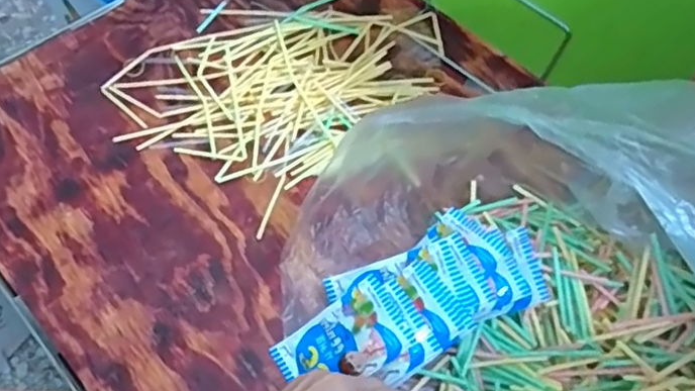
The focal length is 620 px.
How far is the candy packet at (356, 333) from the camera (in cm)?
48.2
